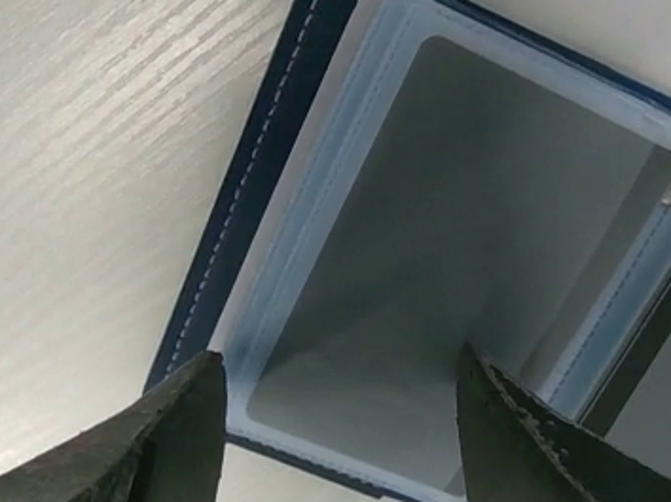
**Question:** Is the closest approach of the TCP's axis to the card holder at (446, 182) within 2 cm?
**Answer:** No.

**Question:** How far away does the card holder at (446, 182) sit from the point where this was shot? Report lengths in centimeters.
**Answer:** Approximately 13.9 cm.

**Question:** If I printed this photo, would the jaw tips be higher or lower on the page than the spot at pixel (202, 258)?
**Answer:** Lower.

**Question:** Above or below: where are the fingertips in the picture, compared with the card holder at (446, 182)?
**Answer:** Below.

